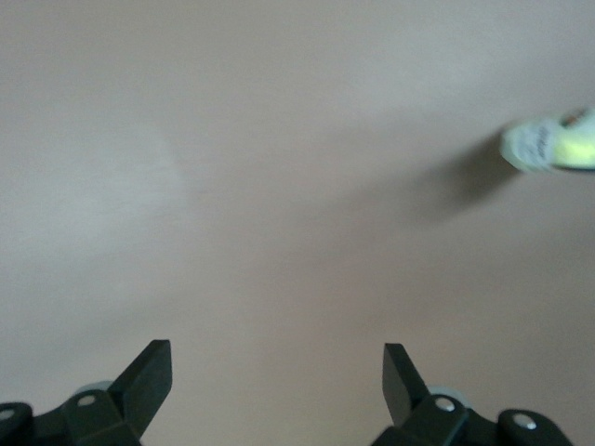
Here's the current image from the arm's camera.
Distance of the spot at pixel <215, 393> from the lens?
=> 21.6 inches.
Distance of the spot at pixel <151, 356> from the lens?
=> 5.2 inches.
Distance of the can seen at <548, 145> from the lens?
=> 17.0 inches.
Distance of the ball seen at <578, 149> from the lens?
=> 16.2 inches.
